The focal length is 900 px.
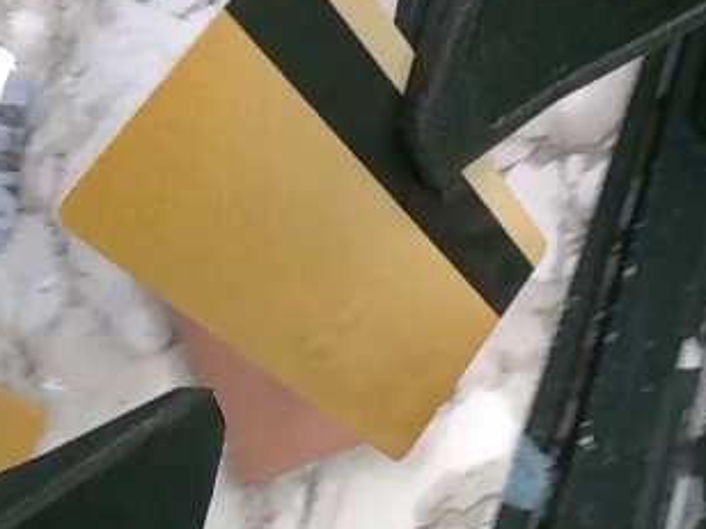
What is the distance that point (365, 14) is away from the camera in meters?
0.14

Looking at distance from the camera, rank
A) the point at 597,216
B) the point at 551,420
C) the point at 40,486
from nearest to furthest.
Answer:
1. the point at 40,486
2. the point at 551,420
3. the point at 597,216

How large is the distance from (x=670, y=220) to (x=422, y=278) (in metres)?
0.32

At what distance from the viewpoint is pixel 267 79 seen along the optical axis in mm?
129

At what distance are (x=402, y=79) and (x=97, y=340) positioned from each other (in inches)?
7.84

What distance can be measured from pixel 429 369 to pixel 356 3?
0.220 feet

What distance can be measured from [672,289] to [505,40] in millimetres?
321

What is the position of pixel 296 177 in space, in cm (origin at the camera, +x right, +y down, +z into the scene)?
(-0.8, -1.3, 13.7)

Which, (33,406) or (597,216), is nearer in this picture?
(33,406)

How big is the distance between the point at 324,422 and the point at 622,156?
0.732 feet

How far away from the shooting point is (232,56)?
0.12 m

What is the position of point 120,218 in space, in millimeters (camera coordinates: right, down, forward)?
(-29, -6, 122)

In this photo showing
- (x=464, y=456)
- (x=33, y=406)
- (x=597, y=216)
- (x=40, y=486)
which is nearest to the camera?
(x=40, y=486)

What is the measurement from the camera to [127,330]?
317 mm

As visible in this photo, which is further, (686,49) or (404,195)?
(686,49)

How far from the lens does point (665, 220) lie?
440 mm

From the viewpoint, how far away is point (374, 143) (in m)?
0.14

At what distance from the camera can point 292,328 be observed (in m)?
0.14

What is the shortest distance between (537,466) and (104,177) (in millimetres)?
299

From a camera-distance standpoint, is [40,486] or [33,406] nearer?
[40,486]

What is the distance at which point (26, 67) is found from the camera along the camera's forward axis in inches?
12.70

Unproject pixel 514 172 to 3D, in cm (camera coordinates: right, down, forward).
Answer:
(7.4, -4.2, 40.4)

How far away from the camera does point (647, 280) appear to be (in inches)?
16.85
